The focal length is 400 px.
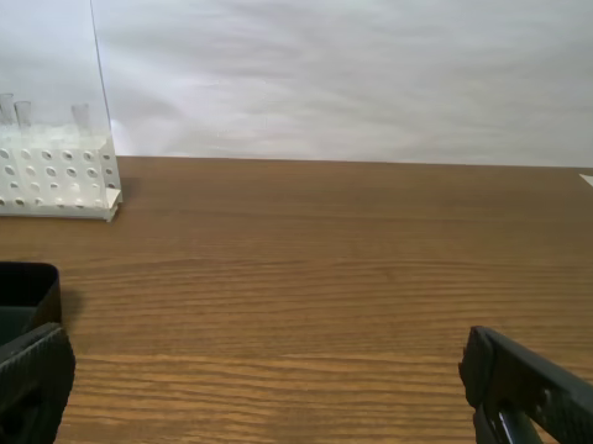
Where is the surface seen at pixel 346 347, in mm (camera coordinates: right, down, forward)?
(39, 99, 322)

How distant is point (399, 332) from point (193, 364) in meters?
0.169

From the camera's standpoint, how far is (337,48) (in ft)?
1.836

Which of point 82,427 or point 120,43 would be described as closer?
point 82,427

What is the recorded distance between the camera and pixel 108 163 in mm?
427

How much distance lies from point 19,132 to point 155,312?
26.5 centimetres

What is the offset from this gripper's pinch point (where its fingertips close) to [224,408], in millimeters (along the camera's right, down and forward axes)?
(-42, 95, 167)

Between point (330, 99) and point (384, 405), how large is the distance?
0.440 m

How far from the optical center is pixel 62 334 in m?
0.089

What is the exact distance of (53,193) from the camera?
430 millimetres

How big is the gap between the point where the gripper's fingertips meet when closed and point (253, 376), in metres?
0.210

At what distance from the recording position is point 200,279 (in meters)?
0.377

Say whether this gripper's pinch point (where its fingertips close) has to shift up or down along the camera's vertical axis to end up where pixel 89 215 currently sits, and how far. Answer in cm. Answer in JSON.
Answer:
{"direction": "up", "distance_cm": 3.8}

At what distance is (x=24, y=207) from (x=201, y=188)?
0.209 metres

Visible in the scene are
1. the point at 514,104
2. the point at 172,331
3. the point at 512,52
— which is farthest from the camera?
the point at 514,104

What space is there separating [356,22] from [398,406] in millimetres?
473

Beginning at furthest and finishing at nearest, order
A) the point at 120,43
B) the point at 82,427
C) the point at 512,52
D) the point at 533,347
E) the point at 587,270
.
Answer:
the point at 512,52 → the point at 120,43 → the point at 587,270 → the point at 533,347 → the point at 82,427

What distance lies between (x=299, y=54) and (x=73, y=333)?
0.445 meters

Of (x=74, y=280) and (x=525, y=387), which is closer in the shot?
(x=525, y=387)

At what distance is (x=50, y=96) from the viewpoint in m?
0.549

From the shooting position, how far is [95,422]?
246mm

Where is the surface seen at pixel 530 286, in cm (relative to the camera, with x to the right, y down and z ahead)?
(22.9, 6.4, 41.1)

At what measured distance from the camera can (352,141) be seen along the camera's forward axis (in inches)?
25.05

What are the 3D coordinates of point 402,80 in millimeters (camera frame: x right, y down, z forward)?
(151, -204, 594)

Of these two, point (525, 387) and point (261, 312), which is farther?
point (261, 312)

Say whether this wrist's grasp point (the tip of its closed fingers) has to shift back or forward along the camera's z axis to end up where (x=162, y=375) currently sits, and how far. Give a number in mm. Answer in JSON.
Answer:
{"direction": "forward", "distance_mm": 184}

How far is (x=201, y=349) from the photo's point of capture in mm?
305
